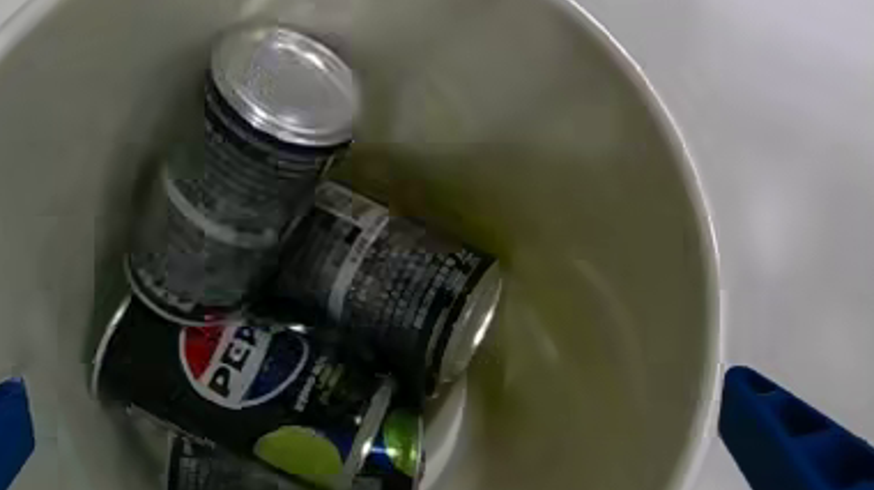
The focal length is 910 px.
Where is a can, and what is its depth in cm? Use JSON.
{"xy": [263, 125], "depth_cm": 29.2}
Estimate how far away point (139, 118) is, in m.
0.313
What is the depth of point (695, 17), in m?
0.532
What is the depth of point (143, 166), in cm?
33.0
